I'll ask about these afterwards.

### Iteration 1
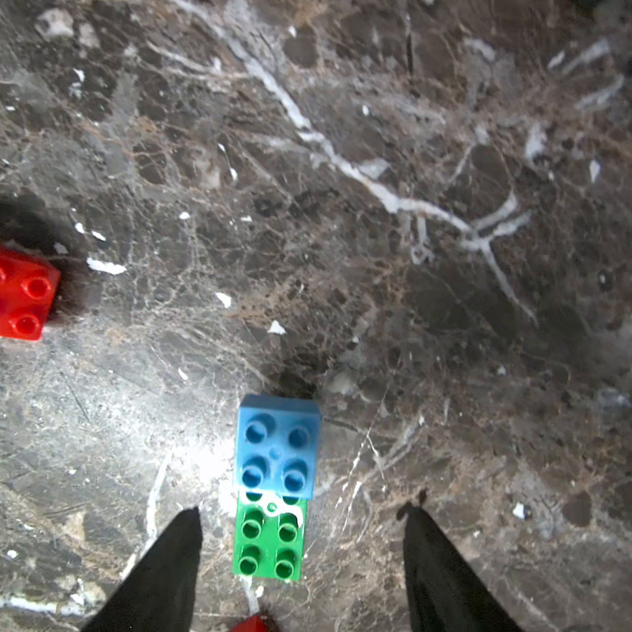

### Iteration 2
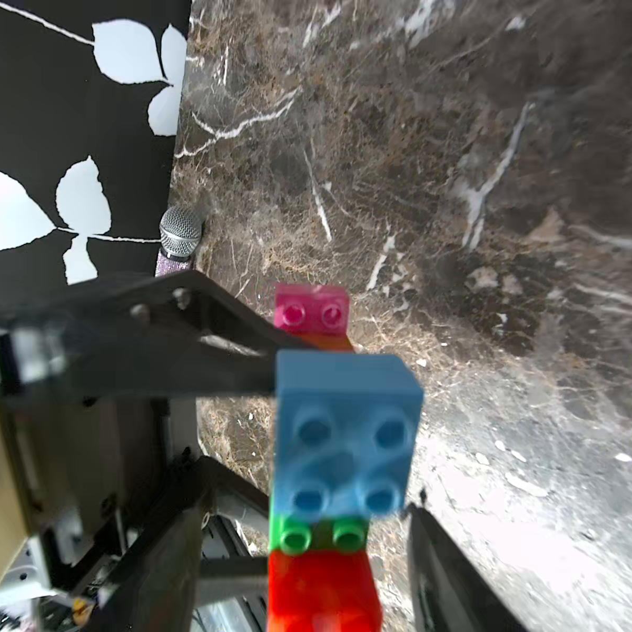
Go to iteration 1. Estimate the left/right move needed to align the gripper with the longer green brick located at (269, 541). 13 mm to the left, roughly.
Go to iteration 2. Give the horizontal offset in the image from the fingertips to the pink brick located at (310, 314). 4 mm to the right to line up with the pink brick located at (310, 314).
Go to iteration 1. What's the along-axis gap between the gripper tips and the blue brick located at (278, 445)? 40 mm forward.
